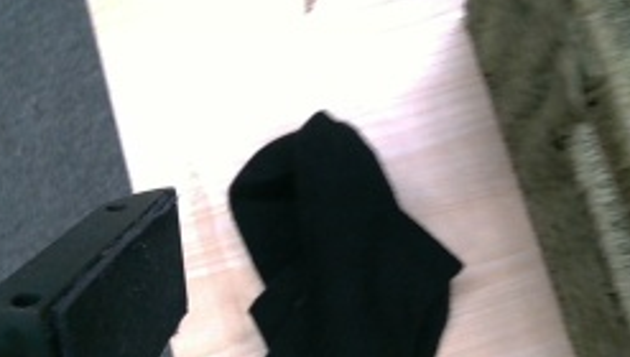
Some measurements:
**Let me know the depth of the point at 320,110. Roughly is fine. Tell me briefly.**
0.26 m, roughly.

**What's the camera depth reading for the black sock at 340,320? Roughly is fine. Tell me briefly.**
Estimated at 0.24 m.

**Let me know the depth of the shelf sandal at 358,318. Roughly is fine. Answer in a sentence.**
The camera can't see the shelf sandal from here.

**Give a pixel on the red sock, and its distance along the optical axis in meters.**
I can't find the red sock in this picture.

